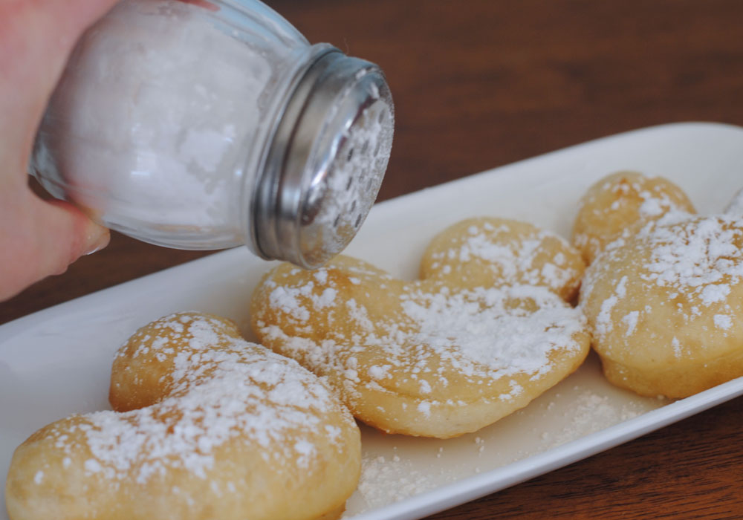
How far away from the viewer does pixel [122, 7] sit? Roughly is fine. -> 348 millimetres
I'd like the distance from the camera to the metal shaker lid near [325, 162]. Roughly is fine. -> 344 millimetres
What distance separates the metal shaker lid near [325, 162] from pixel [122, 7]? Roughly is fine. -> 76 millimetres
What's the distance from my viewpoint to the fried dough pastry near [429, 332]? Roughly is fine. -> 423 millimetres
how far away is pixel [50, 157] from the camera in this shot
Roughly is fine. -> 351 millimetres
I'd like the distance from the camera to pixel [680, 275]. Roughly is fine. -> 408 millimetres
